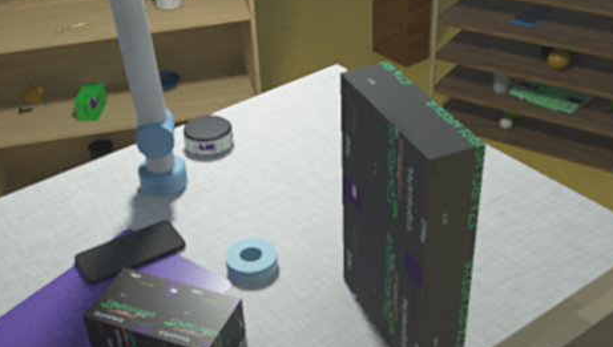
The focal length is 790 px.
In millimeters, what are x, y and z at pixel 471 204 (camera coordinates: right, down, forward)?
(161, 30, 781)

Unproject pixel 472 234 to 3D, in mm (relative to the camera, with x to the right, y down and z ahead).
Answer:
(167, 62, 806)

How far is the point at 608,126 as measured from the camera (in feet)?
8.45

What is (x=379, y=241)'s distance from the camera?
0.90 m

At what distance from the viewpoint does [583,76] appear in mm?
2584

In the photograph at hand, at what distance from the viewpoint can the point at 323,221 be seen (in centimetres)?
116.2

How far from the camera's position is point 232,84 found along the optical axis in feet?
8.44

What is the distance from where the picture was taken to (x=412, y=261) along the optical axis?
823 millimetres

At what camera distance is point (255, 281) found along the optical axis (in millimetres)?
1059

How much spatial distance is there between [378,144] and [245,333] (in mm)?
310

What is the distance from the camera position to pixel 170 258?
1.10 metres

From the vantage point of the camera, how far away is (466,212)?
784 millimetres

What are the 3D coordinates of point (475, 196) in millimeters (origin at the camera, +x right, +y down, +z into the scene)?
(164, 22, 778)

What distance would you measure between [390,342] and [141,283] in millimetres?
313
